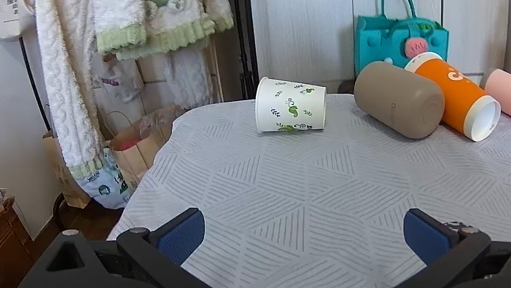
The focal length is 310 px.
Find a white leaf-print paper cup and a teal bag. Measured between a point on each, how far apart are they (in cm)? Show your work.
White leaf-print paper cup: at (289, 105), depth ≈ 36.6 cm
Teal bag: at (399, 41), depth ≈ 86.9 cm
Gap across the image ≈ 39.4 cm
Depth gap = 86.9 - 36.6 = 50.3 cm
Straight-line distance = √(gap across the image² + depth gap²) = √(39.4² + 50.3²) = 63.9 cm
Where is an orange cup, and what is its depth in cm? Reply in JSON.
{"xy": [456, 95], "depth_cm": 35.5}
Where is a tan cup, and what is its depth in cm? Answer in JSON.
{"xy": [399, 105], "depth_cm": 34.4}
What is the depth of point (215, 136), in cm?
40.0
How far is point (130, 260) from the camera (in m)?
0.076
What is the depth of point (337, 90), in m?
1.147
